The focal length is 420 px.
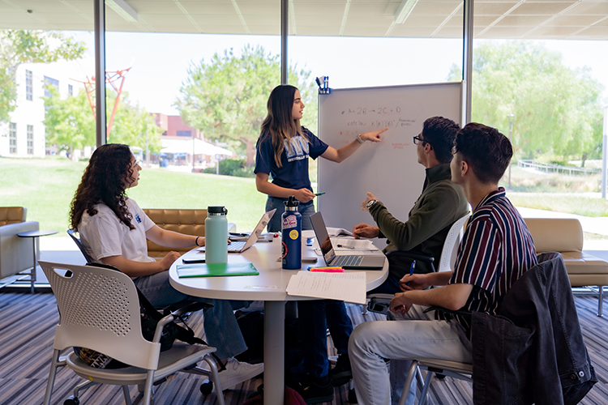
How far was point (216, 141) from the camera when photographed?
4914mm

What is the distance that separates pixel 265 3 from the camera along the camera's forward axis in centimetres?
391

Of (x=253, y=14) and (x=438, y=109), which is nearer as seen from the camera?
(x=438, y=109)

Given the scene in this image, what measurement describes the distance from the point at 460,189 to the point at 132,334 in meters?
1.45

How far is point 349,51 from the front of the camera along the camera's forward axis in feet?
14.9

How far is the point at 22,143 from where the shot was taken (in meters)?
4.46

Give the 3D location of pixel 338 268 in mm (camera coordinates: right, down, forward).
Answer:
(127, 243, 1541)

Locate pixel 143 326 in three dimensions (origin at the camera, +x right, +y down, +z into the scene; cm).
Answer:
(-55, 42, 142)

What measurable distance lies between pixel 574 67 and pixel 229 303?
13.0 feet

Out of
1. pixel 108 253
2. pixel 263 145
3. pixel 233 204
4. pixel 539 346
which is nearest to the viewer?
pixel 539 346

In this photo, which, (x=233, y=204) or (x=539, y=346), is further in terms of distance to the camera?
(x=233, y=204)

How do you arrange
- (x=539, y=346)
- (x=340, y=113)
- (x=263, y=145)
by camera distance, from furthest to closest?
(x=340, y=113) > (x=263, y=145) > (x=539, y=346)

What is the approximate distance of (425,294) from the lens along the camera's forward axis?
55.3 inches

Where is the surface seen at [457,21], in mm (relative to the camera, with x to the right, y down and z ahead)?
(1428, -1684, 3898)

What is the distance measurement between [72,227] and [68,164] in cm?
340

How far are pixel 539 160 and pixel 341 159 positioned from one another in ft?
6.67

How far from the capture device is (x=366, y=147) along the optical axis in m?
3.40

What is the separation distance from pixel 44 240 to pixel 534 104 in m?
6.29

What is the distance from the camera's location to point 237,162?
4902 millimetres

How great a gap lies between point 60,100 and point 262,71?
7.20ft

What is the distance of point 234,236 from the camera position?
2256 mm

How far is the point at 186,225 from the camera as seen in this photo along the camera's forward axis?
3.43m

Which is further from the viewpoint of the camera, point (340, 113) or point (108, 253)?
point (340, 113)
